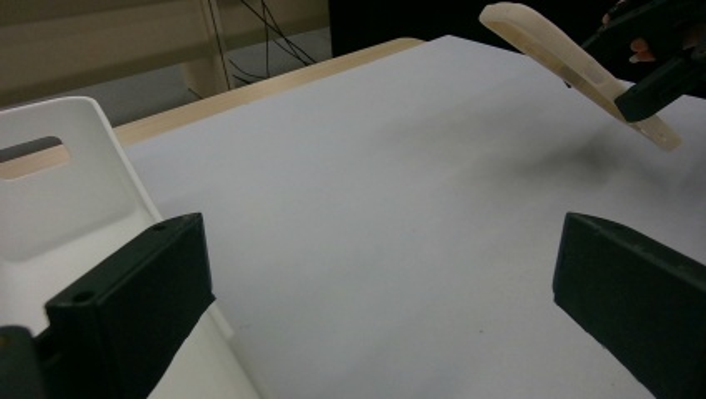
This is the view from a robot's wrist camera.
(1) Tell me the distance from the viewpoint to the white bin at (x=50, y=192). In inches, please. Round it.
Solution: 10in
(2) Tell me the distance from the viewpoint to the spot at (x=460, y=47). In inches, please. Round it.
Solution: 23in
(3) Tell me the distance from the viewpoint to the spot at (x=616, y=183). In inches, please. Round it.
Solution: 12in
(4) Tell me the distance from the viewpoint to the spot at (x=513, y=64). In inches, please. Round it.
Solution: 21in
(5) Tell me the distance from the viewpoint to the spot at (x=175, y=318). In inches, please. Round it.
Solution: 3in
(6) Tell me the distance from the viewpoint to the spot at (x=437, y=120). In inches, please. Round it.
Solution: 16in
